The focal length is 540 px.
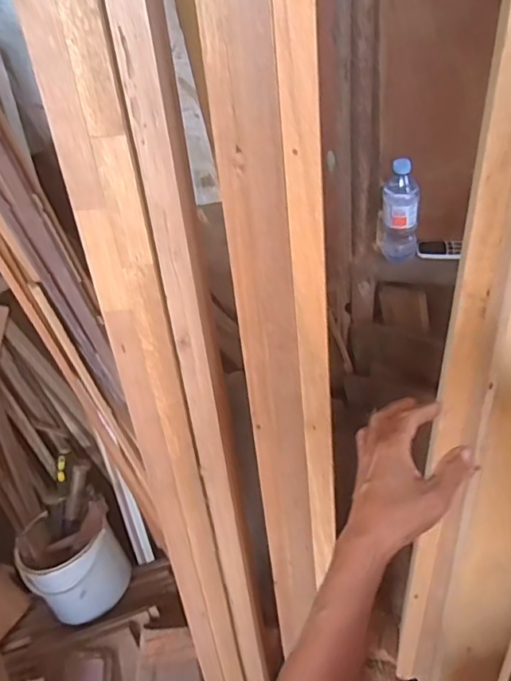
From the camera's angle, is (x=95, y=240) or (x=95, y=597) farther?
(x=95, y=597)

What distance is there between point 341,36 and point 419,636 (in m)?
1.127

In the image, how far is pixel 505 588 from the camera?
2.534ft

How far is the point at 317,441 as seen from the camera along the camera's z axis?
726 mm

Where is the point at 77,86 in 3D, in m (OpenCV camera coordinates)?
(-0.169, -0.246, 0.526)

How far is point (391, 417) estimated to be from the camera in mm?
544

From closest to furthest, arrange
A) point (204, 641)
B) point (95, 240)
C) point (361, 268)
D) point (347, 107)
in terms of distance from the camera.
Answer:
1. point (95, 240)
2. point (347, 107)
3. point (204, 641)
4. point (361, 268)

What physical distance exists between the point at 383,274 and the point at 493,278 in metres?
0.513

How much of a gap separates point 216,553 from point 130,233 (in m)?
0.554

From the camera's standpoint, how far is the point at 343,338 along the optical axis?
1.266 meters

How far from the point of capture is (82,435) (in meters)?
1.321

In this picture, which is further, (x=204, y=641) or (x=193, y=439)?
(x=204, y=641)

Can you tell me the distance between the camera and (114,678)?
119.1 centimetres

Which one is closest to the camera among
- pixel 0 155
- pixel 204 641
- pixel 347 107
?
pixel 0 155

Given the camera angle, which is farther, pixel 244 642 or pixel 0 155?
pixel 244 642

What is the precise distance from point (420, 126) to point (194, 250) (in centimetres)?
54.4

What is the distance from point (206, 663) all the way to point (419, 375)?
714 mm

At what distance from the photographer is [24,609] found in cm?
132.1

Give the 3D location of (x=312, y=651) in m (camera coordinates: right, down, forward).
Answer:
(0.047, 0.238, 0.437)

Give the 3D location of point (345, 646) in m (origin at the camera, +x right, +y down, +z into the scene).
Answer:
(0.073, 0.237, 0.438)

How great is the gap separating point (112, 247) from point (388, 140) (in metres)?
0.596

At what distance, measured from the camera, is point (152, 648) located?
3.755 feet

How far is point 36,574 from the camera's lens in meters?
1.181
